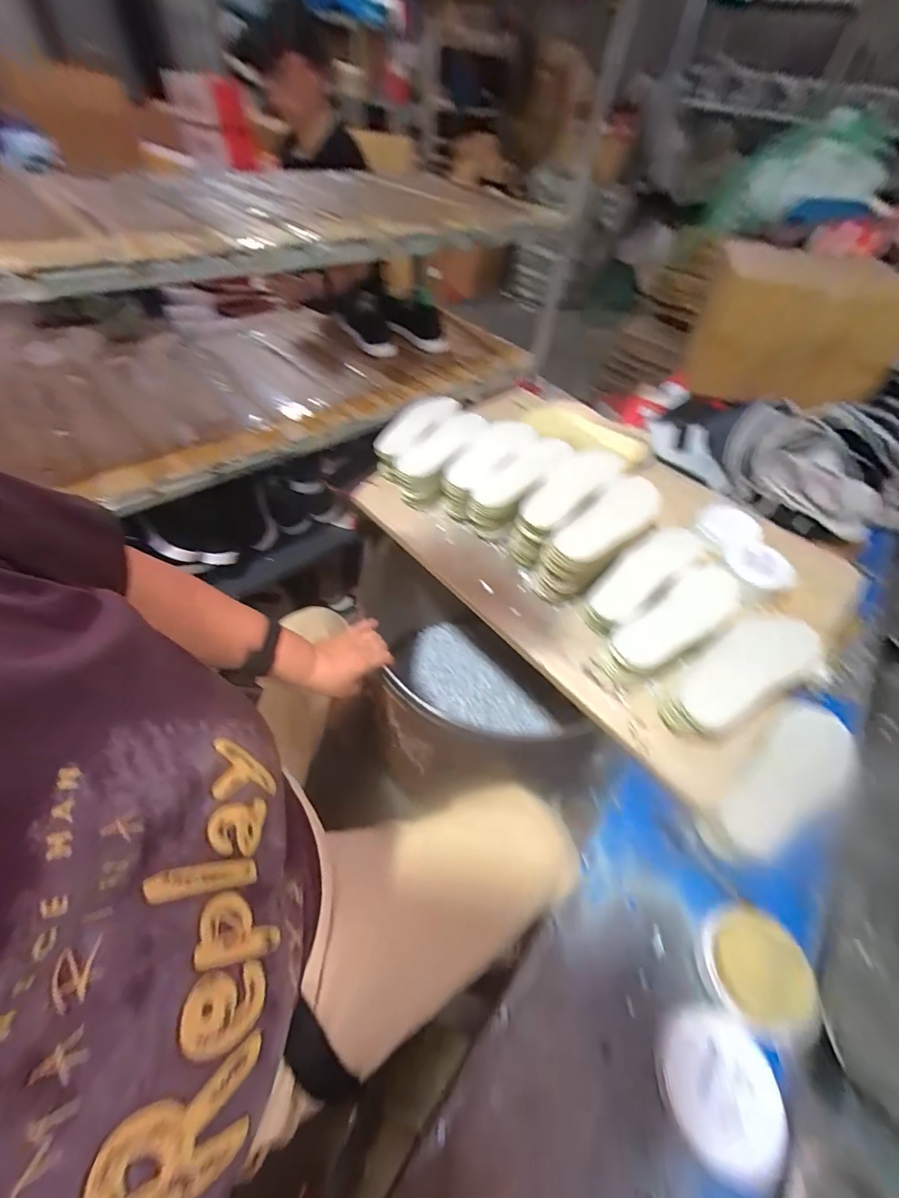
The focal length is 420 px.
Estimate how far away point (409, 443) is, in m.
0.839
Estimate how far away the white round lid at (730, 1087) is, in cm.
39.1
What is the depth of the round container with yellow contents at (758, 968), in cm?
44.3
